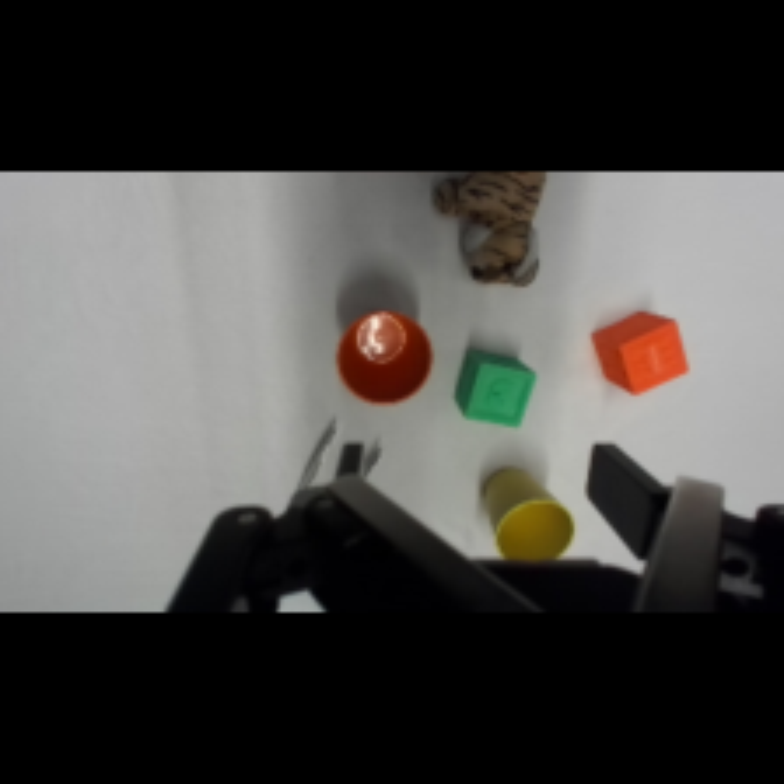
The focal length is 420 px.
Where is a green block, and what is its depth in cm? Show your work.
Location: (491, 386)
Edges: (459, 381), (527, 398)
Apparent size = sqrt((527 - 459)^2 + (398 - 381)^2) = 70 px
Real size ≈ 6.6 cm
Distance from the camera = focal length * real size / apparent size = 420 * 6.6 / 70 = 39.6 cm
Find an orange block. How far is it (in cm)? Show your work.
Location: (642, 351)
Edges: (628, 321), (656, 385)
Apparent size = sqrt((656 - 628)^2 + (385 - 321)^2) = 70 px
Real size ≈ 6.7 cm
Distance from the camera = focal length * real size / apparent size = 420 * 6.7 / 70 = 40.2 cm
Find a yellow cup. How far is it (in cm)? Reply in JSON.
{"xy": [530, 523], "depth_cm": 47.1}
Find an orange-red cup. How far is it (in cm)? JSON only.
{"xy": [386, 358], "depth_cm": 42.1}
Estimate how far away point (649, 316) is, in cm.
41.2
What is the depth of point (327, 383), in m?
0.435
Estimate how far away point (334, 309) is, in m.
0.411
